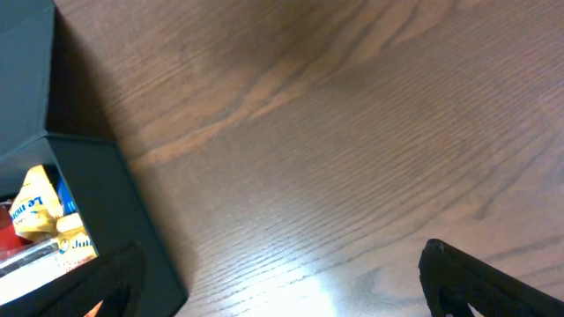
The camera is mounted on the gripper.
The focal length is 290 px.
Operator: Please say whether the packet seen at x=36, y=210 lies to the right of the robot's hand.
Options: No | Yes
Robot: No
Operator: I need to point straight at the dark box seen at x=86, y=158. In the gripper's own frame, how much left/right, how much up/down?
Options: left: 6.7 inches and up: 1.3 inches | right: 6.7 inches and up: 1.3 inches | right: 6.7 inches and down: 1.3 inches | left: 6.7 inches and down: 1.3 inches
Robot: left: 6.7 inches and down: 1.3 inches
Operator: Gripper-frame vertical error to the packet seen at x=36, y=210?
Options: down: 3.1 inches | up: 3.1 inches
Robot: down: 3.1 inches
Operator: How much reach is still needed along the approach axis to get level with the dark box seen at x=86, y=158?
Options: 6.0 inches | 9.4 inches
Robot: 6.0 inches
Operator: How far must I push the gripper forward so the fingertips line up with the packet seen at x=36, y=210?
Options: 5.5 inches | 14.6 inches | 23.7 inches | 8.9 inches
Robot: 5.5 inches
